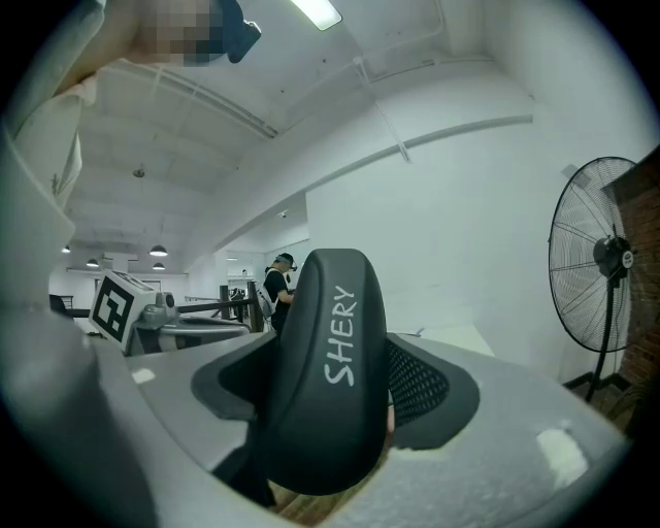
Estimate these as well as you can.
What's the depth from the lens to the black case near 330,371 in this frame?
6.6 centimetres
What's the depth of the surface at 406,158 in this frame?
97.0 centimetres
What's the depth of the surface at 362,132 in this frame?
112.2 centimetres
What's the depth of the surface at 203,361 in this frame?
4.5 centimetres
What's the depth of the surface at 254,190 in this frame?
200.2 centimetres
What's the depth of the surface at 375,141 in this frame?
105.6 centimetres
